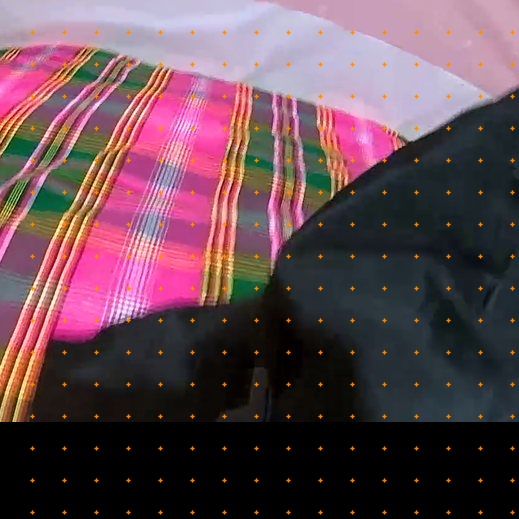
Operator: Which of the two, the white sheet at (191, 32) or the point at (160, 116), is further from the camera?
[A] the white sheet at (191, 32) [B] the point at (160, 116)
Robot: A
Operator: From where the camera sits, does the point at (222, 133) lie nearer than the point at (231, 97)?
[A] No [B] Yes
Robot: B
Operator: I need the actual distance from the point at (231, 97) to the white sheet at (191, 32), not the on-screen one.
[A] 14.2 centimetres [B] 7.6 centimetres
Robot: A
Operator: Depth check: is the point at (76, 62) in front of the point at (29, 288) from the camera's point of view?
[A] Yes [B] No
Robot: B
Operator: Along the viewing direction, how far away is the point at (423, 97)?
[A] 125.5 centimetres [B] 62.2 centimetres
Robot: B
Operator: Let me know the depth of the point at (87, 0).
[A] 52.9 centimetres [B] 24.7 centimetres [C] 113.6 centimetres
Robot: A
